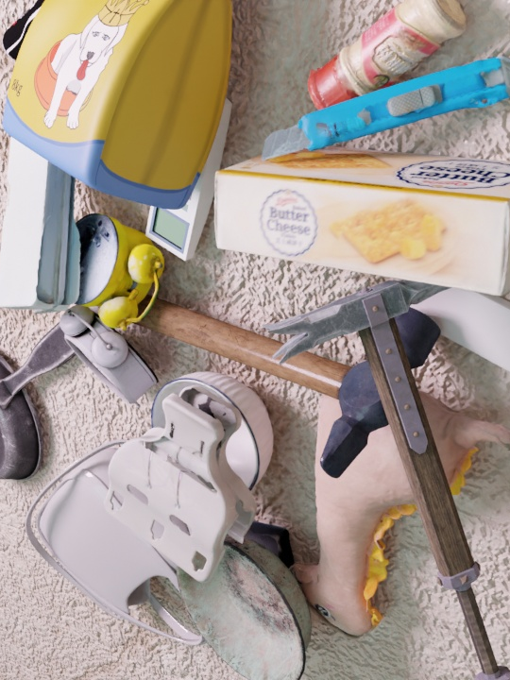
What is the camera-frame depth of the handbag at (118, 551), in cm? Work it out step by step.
Opposite edges: (105, 444), (187, 644)
Real size across the view: about 22.3 cm
Size in the image = sqrt((187 - 105)^2 + (644 - 444)^2) = 216 px
Focal length: about 870 px
Distance = focal length * real size / size in the image = 870 * 22.3 / 216 = 89.8 cm
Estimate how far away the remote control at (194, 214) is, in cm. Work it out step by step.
Opposite edges: (228, 100), (172, 254)
Real size across the view: about 13.5 cm
Size in the image = sqrt((228 - 172)^2 + (254 - 100)^2) = 164 px
Distance = focal length * real size / size in the image = 870 * 13.5 / 164 = 71.6 cm
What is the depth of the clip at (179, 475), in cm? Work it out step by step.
Opposite edges: (110, 460), (222, 555)
Real size across the view: about 12.4 cm
Size in the image = sqrt((222 - 110)^2 + (555 - 460)^2) = 147 px
Distance = focal length * real size / size in the image = 870 * 12.4 / 147 = 73.4 cm
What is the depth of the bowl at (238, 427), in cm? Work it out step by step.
Opposite edges: (160, 388), (271, 459)
Real size across the view: about 11.6 cm
Size in the image = sqrt((271 - 160)^2 + (459 - 388)^2) = 132 px
Distance = focal length * real size / size in the image = 870 * 11.6 / 132 = 76.5 cm
